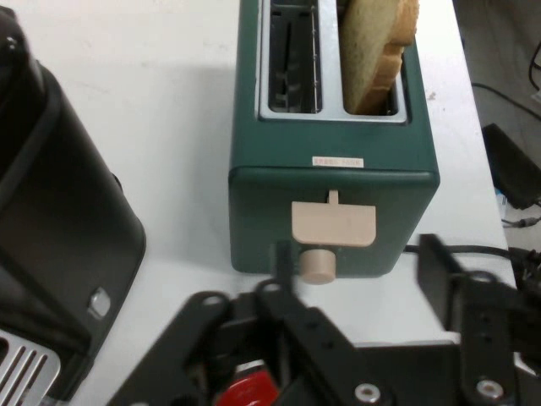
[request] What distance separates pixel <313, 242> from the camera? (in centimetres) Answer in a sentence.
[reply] Pixel <313, 242> has a depth from the camera of 29.1 cm.
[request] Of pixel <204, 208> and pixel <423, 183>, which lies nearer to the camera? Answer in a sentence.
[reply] Of pixel <204, 208> and pixel <423, 183>, nearest the camera position is pixel <423, 183>.
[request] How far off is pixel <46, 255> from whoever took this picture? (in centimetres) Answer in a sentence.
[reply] From the viewpoint of this photo, pixel <46, 255> is 29.2 cm away.
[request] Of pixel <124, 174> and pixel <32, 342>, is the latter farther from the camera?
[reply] no
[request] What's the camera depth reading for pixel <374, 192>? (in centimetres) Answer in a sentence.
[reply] Pixel <374, 192> lies at roughly 30.5 cm from the camera.
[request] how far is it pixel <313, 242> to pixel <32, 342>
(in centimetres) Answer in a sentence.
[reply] The estimated distance from pixel <32, 342> to pixel <313, 242> is 22.8 cm.
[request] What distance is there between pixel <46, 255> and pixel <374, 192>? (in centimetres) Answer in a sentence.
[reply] The Euclidean distance from pixel <46, 255> to pixel <374, 192> measures 19.2 cm.
